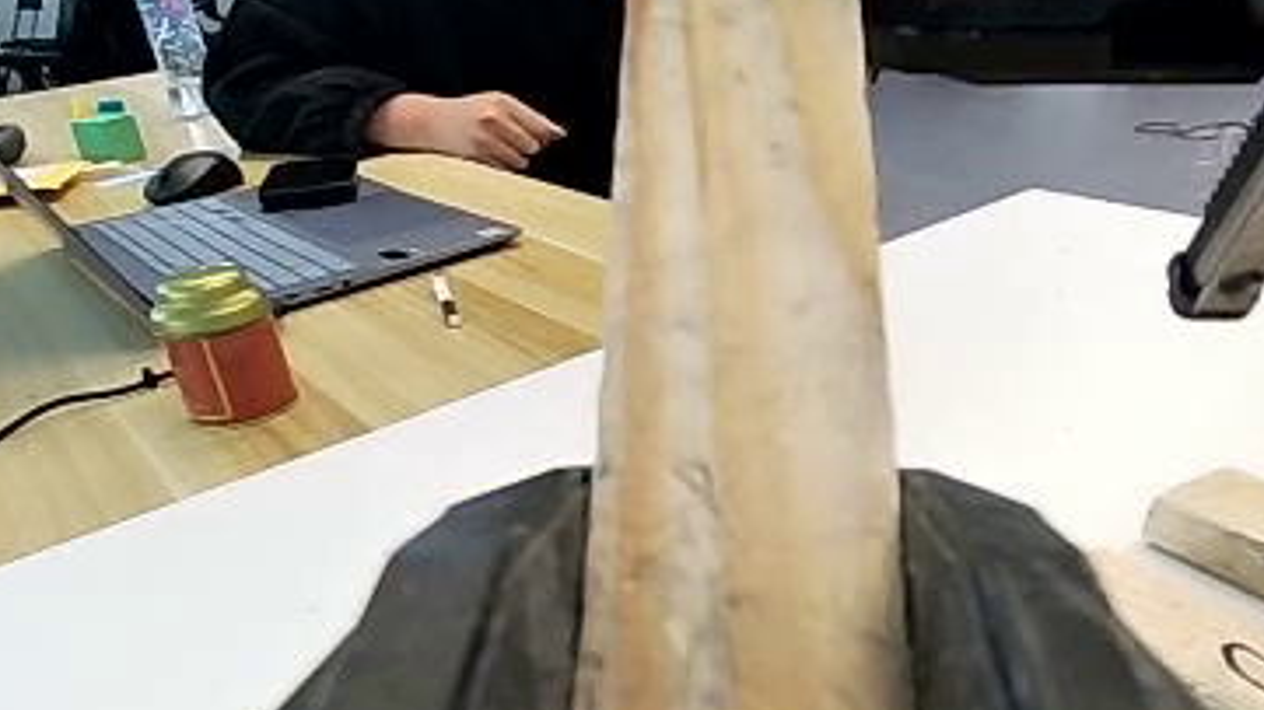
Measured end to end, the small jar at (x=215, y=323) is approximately 7.6 centimetres.
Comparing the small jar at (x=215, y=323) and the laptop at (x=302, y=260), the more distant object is the laptop.
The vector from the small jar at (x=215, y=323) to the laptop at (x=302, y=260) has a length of 21.4 centimetres.
